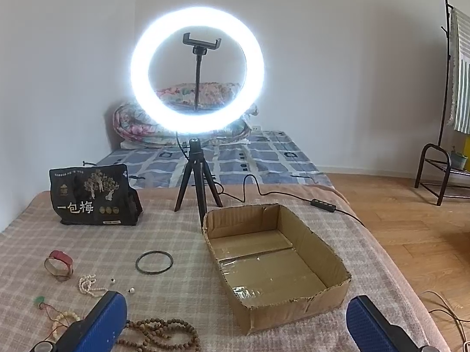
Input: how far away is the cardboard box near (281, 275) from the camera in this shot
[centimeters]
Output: 43.9 cm
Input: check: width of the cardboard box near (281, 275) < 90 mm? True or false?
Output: false
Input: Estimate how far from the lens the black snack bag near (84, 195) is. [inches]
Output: 22.4 in
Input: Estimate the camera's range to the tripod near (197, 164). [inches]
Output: 22.4 in
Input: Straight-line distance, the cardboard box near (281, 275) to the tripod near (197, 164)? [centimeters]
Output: 29.6 cm
